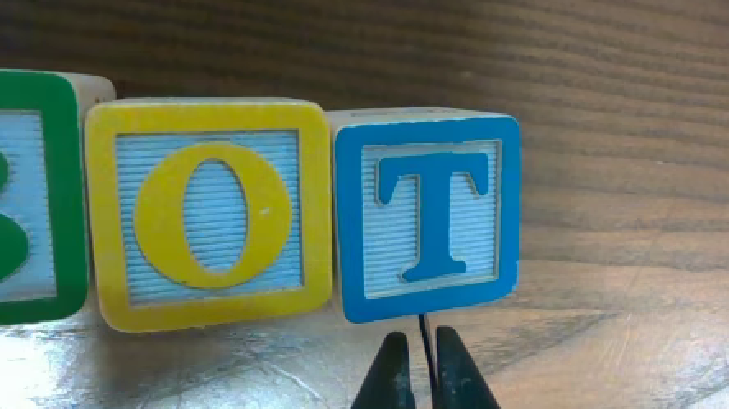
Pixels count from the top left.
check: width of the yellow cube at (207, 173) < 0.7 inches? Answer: Nope.
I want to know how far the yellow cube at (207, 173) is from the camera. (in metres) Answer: Roughly 0.069 metres.
